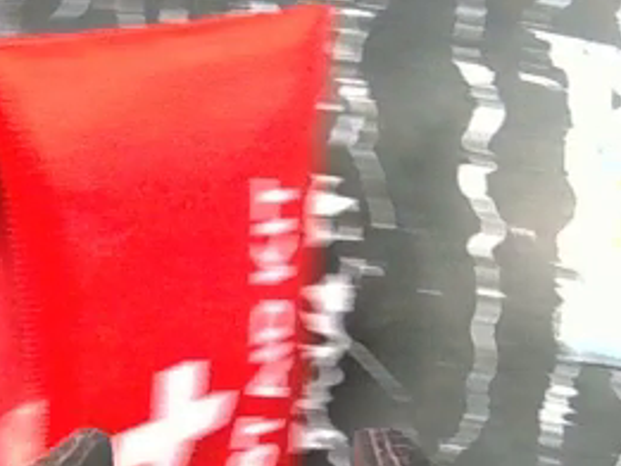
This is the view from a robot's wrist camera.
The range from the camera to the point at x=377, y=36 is 13.4 in.
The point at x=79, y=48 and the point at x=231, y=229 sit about 2.0 in from each other.
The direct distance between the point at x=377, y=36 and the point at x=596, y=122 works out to 3.3 in.
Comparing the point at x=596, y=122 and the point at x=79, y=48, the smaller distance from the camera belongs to the point at x=79, y=48.
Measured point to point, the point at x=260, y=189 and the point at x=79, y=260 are 2.1 in apart.
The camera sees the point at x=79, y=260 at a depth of 7.0 in.
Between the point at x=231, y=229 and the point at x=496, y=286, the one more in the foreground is the point at x=231, y=229.
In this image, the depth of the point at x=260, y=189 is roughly 8.6 in.
